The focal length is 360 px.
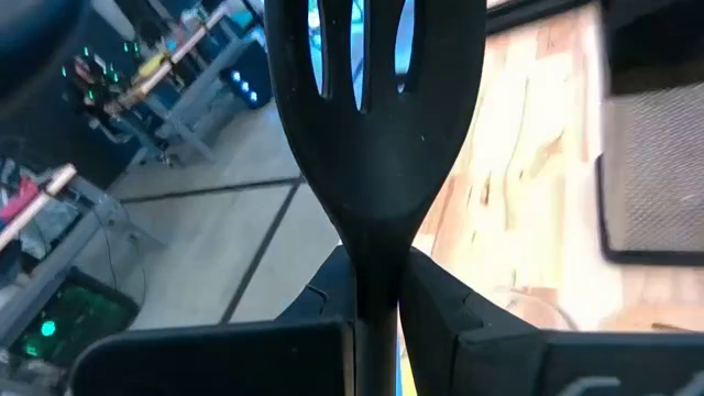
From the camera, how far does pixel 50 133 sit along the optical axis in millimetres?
3351

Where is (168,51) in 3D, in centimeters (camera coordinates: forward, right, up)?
(323.8, -170.1, 137.9)

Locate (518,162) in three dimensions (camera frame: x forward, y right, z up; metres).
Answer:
(0.422, 0.195, 0.047)

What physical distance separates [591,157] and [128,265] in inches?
127.56

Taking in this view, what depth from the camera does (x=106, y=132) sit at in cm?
370.6

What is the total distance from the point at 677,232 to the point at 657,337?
300 millimetres

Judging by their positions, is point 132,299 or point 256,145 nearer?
point 132,299

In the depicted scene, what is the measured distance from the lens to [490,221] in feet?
1.288

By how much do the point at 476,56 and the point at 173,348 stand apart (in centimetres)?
8.9

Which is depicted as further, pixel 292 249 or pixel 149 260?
pixel 149 260

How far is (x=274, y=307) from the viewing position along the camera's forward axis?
1751 mm

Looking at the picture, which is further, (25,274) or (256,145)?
(256,145)

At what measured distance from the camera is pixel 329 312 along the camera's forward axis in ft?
0.213

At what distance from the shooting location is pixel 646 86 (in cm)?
18.4

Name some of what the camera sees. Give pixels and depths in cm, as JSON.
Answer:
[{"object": "black slotted turner", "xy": [374, 121], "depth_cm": 8.6}]

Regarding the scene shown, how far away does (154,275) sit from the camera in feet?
8.536

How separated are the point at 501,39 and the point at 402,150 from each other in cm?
63.0

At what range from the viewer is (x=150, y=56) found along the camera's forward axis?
344.0cm
